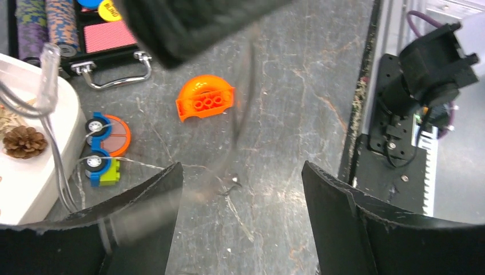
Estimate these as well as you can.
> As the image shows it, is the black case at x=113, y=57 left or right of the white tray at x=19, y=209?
right
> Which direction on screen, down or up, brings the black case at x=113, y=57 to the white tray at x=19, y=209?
down
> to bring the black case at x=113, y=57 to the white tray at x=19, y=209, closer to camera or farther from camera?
closer
